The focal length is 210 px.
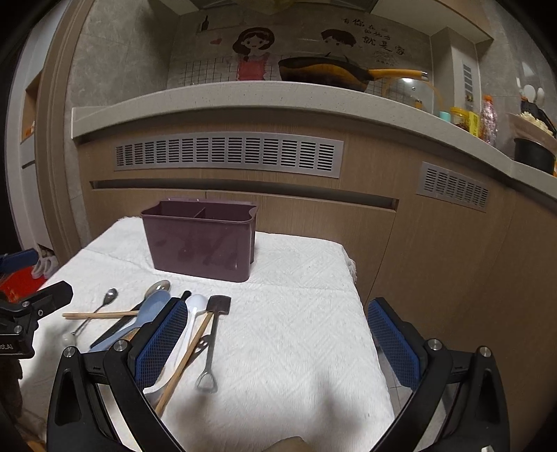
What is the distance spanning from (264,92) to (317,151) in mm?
161

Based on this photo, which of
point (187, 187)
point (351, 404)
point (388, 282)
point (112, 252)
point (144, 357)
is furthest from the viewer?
point (388, 282)

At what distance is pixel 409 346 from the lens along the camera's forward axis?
64 millimetres

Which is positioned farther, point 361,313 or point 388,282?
point 388,282

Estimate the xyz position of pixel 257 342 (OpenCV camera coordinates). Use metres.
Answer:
(-0.023, 0.127, 0.233)

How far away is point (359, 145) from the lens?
1.272 ft

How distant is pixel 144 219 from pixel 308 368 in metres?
0.314

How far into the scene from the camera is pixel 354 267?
498 millimetres

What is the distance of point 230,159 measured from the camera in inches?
16.81

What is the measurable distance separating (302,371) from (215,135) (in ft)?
1.464

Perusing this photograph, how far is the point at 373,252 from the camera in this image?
487 mm

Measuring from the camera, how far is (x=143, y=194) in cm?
48.2

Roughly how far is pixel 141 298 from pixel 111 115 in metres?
0.470

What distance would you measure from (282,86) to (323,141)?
0.455 ft

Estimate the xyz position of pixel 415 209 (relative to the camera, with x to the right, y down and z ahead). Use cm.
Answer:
(32.7, -6.4, 42.8)

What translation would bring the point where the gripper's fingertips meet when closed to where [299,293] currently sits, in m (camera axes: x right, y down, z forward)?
(0.032, 0.050, 0.189)

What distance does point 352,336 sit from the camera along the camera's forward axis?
0.246 metres

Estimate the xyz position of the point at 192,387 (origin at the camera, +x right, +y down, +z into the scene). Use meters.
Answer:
(-0.088, 0.156, 0.168)

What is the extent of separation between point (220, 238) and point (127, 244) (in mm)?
272

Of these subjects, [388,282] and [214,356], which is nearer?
[214,356]

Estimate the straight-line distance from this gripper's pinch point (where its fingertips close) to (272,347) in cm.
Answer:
13.8

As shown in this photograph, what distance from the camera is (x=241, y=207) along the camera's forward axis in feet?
1.162

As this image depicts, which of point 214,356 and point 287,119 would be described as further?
point 287,119

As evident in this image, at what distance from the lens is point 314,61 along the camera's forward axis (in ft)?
1.461

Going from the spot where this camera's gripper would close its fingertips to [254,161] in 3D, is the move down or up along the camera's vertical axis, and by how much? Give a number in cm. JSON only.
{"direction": "up", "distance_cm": 19.3}

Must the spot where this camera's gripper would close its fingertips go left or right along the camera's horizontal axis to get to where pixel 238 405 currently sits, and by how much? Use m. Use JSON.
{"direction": "left", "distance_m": 0.038}

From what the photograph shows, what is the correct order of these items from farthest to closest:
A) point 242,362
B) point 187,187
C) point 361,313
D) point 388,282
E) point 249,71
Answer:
point 249,71 > point 388,282 > point 187,187 > point 361,313 > point 242,362
